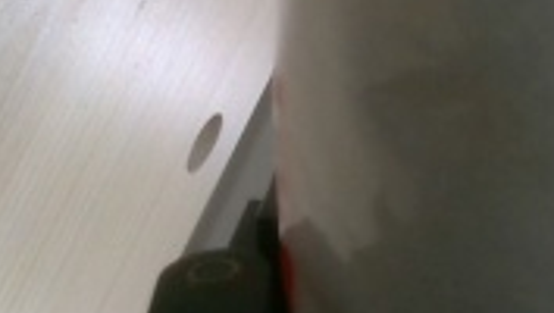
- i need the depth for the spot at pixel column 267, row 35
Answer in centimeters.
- 58.1 cm
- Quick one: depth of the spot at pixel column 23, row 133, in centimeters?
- 30.9 cm
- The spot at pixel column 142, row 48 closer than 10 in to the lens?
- nope
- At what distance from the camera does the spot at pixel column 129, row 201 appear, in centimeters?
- 46.1 cm
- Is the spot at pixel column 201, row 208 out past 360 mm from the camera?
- yep
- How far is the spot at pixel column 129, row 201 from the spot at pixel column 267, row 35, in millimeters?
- 196 mm
